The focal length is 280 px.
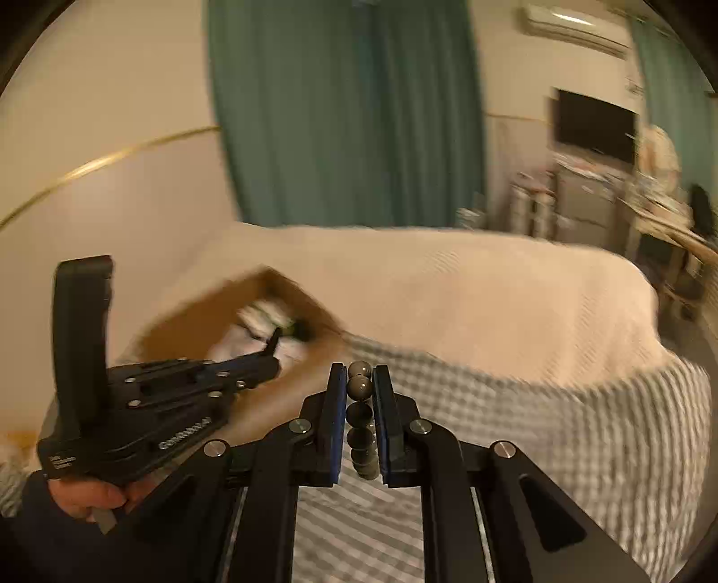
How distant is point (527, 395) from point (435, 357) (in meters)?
0.16

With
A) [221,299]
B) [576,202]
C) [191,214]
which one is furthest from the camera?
[576,202]

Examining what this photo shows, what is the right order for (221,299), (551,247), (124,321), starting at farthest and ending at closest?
1. (124,321)
2. (551,247)
3. (221,299)

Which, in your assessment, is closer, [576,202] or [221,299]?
[221,299]

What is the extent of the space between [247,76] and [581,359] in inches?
60.86

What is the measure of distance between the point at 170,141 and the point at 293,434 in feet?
3.60

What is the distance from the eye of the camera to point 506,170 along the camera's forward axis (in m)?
1.73

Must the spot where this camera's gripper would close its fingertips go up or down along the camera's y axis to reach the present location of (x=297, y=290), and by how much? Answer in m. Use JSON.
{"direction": "up", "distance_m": 0.052}

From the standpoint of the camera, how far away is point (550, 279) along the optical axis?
454 millimetres

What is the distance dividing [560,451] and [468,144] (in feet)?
7.18

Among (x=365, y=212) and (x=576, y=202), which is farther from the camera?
(x=365, y=212)

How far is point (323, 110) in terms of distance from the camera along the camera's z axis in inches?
55.99

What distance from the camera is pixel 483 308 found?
1.474 feet

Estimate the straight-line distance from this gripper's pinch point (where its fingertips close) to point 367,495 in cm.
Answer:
23.2

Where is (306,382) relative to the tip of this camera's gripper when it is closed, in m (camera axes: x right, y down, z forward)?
(-0.063, 0.058, 0.179)

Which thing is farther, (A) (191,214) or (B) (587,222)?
(B) (587,222)

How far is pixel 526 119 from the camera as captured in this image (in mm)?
1421

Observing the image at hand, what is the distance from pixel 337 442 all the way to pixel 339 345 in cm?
24.7

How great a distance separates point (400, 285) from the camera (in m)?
0.53

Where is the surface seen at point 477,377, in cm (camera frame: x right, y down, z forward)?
(17.3, 11.2, 37.0)

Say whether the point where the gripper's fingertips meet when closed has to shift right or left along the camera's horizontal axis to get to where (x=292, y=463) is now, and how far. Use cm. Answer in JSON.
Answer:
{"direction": "left", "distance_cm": 2.0}

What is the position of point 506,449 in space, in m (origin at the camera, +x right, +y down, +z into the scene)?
(0.043, 0.043, 0.064)

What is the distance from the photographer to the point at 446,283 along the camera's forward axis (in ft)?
1.65

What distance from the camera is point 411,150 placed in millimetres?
2056

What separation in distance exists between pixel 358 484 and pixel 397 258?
17.84 inches

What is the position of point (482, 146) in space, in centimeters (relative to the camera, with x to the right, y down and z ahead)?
(94.5, -118.6, 173.8)

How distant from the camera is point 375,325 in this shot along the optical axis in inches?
19.05
